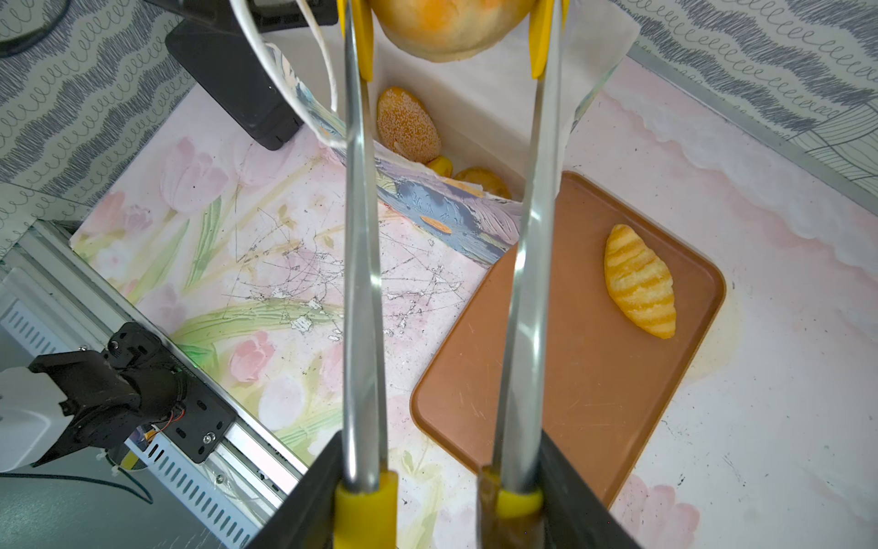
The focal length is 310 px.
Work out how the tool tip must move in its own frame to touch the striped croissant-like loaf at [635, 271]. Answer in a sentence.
Move 239 millimetres right, 81 millimetres down and 270 millimetres forward.
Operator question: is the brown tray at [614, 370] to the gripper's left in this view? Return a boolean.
false
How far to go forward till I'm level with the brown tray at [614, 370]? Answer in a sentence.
That'd be 240 millimetres.
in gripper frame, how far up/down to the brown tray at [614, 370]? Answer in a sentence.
In the gripper's frame, the vertical correction needed to align with the brown tray at [614, 370] is 200 millimetres down.
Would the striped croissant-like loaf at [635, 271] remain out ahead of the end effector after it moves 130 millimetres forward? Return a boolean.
true
